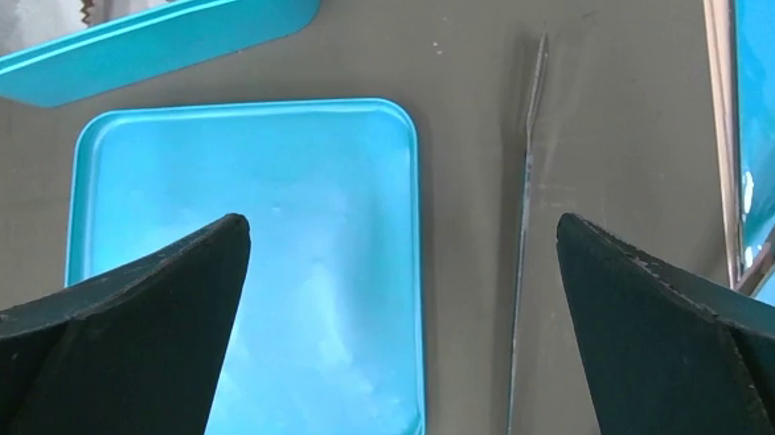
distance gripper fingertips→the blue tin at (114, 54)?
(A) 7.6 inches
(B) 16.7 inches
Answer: A
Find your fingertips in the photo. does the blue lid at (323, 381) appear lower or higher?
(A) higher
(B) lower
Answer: B
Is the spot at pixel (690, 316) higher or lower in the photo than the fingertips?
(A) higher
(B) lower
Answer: B
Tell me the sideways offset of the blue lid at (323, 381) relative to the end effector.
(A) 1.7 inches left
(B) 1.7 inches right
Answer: A
